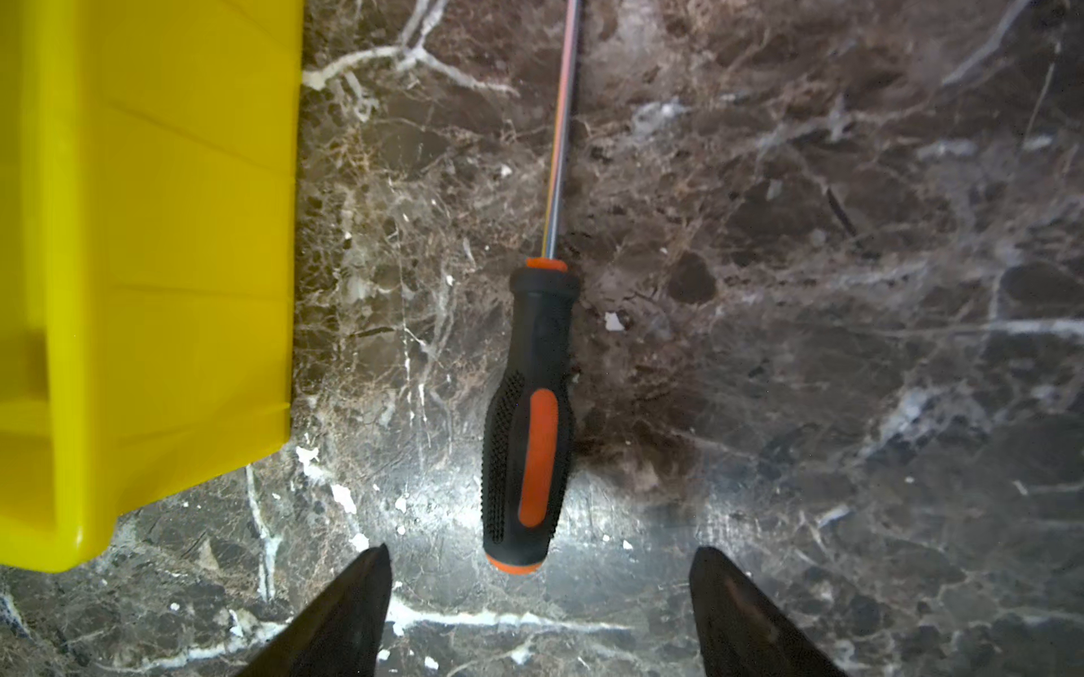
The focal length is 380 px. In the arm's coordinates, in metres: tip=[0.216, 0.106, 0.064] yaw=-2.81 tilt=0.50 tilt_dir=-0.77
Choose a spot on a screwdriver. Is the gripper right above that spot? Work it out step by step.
Screwdriver: pixel (531, 422)
Where the gripper would land: (555, 510)
Error right in the picture ≈ -0.008 m
Error up in the picture ≈ 0.027 m
Picture right, in the arm's axes = (cos(yaw), sin(yaw)) = (cos(-2.81), sin(-2.81)) = (-0.946, -0.326)
Picture up, in the arm's axes = (-sin(yaw), cos(yaw)) = (0.326, -0.946)
Move = error right × picture right + error up × picture up = -0.008 × (-0.946, -0.326) + 0.027 × (0.326, -0.946) = (0.016, -0.023) m
New position = tip + move = (0.216, 0.106) + (0.016, -0.023) = (0.232, 0.083) m
Length of the move = √(0.016² + (-0.023)²) = 0.028 m
Lined up (within 0.02 m)? 0.028 ≥ 0.02, so no
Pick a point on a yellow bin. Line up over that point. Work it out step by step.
Yellow bin: pixel (145, 234)
Where the gripper would land: (555, 510)
Error right in the picture ≈ -0.116 m
Error up in the picture ≈ 0.081 m
Picture right, in the arm's axes = (cos(yaw), sin(yaw)) = (cos(-2.81), sin(-2.81)) = (-0.946, -0.326)
Picture up, in the arm's axes = (-sin(yaw), cos(yaw)) = (0.326, -0.946)
Move = error right × picture right + error up × picture up = -0.116 × (-0.946, -0.326) + 0.081 × (0.326, -0.946) = (0.136, -0.039) m
New position = tip + move = (0.216, 0.106) + (0.136, -0.039) = (0.352, 0.067) m
Length of the move = √(0.136² + (-0.039)²) = 0.141 m
Lined up before moving (within 0.02 m)? 0.141 ≥ 0.02, so no
